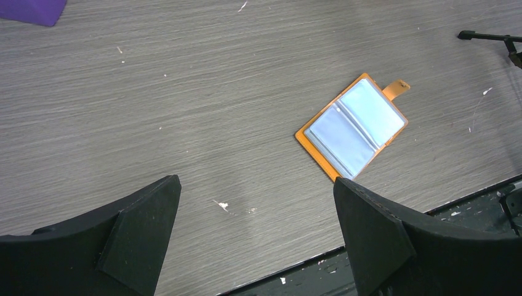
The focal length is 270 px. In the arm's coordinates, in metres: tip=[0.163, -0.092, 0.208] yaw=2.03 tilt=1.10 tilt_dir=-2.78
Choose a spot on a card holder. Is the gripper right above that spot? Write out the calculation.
Card holder: at (356, 126)
Where the gripper would land: (226, 196)
Offset right in the image ≈ 0.182 m
Offset up in the image ≈ 0.101 m
Image right, in the arm's axes = (cos(yaw), sin(yaw)) = (cos(2.03), sin(2.03)) = (-0.443, 0.896)
Image up, in the arm's axes = (-sin(yaw), cos(yaw)) = (-0.896, -0.443)
Move = offset right × image right + offset up × image up = 0.182 × (-0.443, 0.896) + 0.101 × (-0.896, -0.443) = (-0.171, 0.118) m
New position = tip + move = (0.163, -0.092) + (-0.171, 0.118) = (-0.008, 0.026) m
Length of the move = √((-0.171)² + 0.118²) = 0.208 m
Lined up (within 0.02 m)? 0.208 ≥ 0.02, so no
